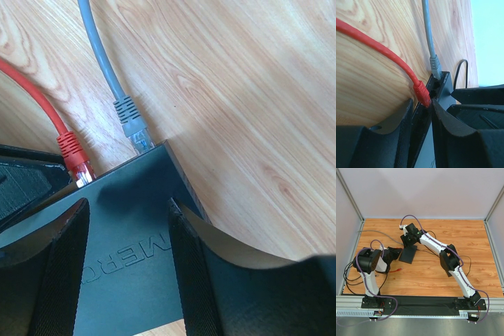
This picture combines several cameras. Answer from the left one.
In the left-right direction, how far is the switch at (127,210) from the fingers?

0.001 m to the left

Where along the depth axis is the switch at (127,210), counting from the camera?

0.157 m

